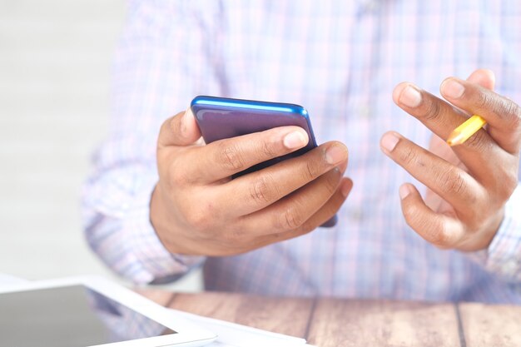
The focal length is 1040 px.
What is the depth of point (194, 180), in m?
0.684
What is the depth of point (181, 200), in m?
0.701
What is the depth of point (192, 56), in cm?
93.7
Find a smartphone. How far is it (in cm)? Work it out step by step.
Location: (250, 122)
Edges: (191, 104), (315, 146)
Size in the image = √((315 - 191)² + (146 - 104)²) = 131 px
Physical size ≈ 8.0 cm
Distance = focal length × physical size / size in the image = 1040 × 8.0 / 131 = 63.5 cm
